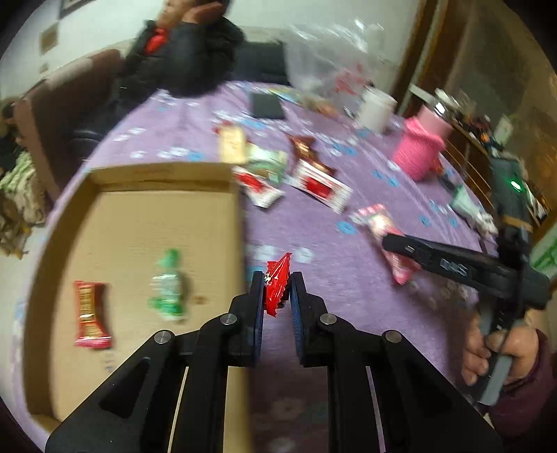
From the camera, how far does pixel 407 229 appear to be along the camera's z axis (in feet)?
0.900

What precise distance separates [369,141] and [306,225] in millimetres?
304

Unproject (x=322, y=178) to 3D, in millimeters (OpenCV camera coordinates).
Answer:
(58, -61, 258)

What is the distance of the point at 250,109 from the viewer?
415 millimetres

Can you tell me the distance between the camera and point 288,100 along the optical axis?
0.489m

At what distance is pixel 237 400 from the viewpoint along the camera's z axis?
0.120 m

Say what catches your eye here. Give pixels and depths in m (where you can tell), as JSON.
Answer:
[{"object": "small red snack packet", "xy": [277, 283], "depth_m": 0.110}, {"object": "green snack", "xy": [169, 286], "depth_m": 0.155}, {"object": "dark jacket", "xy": [181, 55], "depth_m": 0.359}, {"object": "pink packet", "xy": [383, 226], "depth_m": 0.225}, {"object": "red-and-gold snack", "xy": [90, 315]}]

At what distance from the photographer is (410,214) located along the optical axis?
29.7 cm

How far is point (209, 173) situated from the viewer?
9.15 inches

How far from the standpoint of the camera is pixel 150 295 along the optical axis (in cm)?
15.9

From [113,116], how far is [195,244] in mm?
811

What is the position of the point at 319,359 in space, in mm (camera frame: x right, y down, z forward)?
(15, 46, 65)

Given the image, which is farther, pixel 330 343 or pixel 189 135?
pixel 189 135

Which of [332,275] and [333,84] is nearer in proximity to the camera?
[332,275]

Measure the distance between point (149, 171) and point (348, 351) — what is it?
25.8cm

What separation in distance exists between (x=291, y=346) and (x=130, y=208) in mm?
228

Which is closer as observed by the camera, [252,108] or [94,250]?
[94,250]

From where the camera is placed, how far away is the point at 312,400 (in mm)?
131
